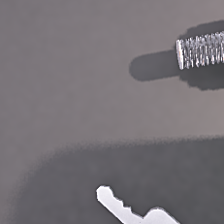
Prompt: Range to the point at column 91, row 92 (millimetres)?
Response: approximately 144 mm

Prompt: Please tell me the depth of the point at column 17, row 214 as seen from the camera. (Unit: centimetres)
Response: approximately 14.6 cm

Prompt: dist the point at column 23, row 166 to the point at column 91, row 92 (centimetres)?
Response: approximately 4.6 cm

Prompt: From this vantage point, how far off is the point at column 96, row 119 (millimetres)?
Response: approximately 143 mm

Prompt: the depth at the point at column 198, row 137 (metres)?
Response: approximately 0.136 m

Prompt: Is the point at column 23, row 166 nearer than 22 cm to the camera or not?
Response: yes

